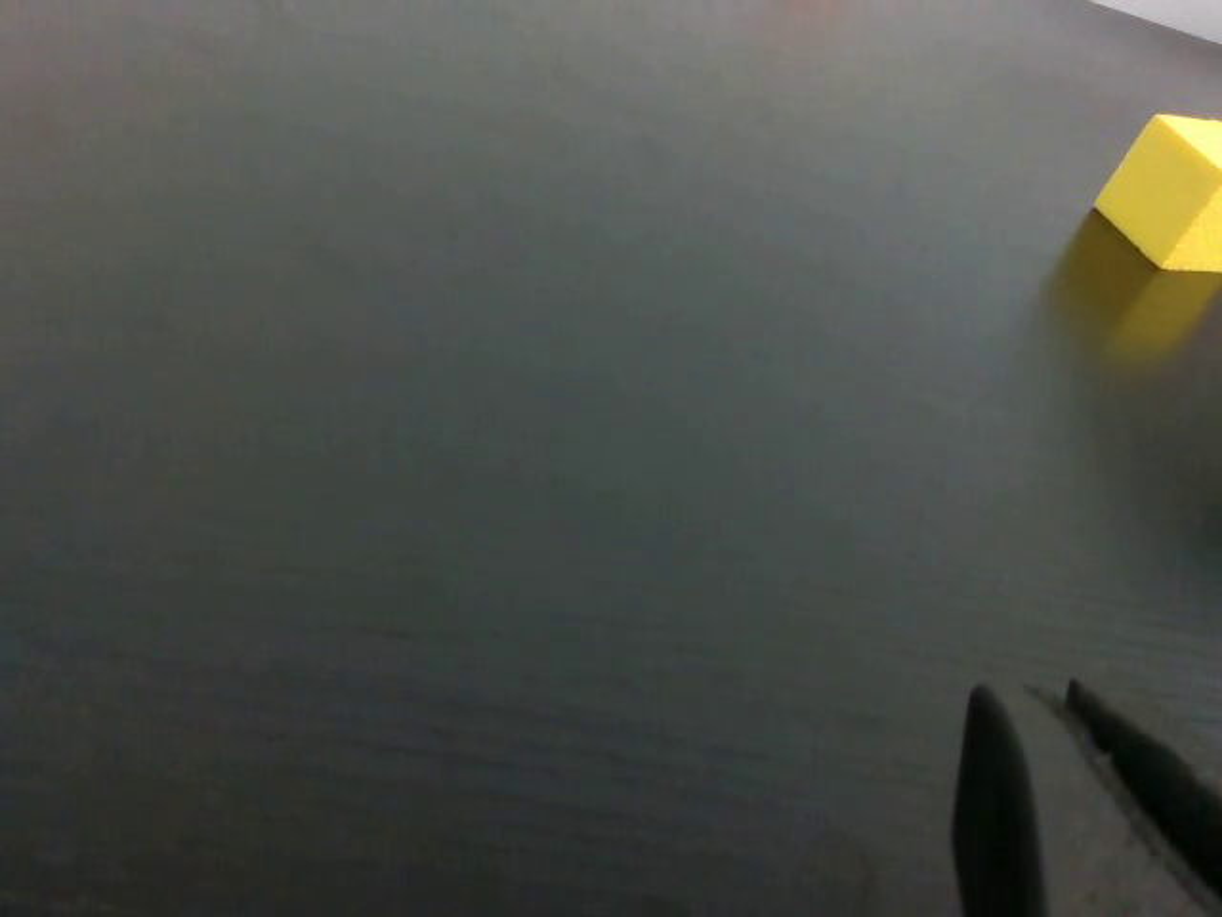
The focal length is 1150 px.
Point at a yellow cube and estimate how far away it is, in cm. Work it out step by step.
Location: (1169, 191)
Endpoints: (1158, 115), (1158, 266)
Size in pixels = 266 − 115 = 151 px
Physical size ≈ 4.6 cm
Depth = focal length × physical size / size in pixels = 1150 × 4.6 / 151 = 35.0 cm
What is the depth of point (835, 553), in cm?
22.8
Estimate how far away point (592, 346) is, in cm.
25.8
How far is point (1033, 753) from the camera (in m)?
0.09
